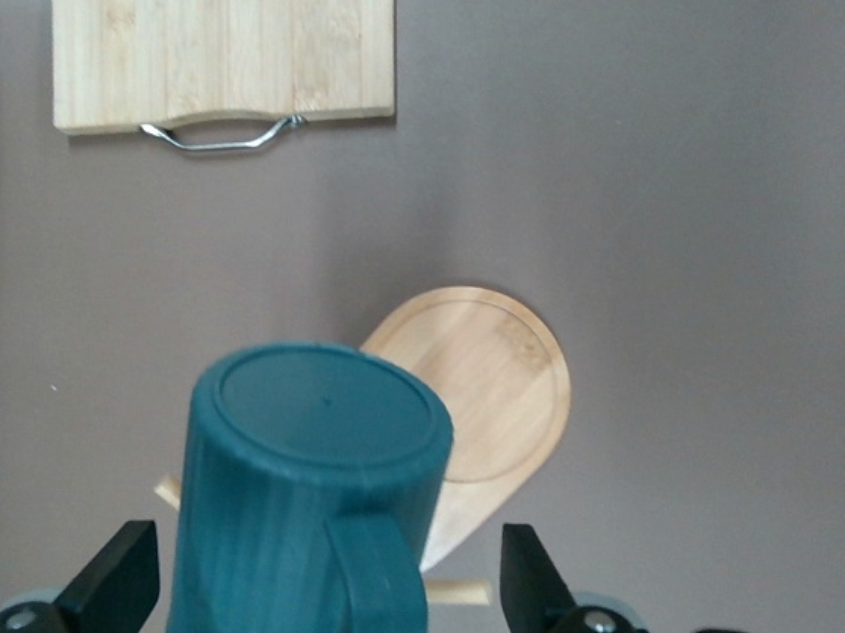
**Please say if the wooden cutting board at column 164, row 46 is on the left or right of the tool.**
left

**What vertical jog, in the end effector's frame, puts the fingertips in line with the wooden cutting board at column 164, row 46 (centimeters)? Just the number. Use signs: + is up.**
23.9

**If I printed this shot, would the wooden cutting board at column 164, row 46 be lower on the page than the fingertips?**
no

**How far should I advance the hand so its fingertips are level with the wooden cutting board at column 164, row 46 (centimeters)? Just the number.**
25.5

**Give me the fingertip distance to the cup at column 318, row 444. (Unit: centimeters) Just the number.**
3.9

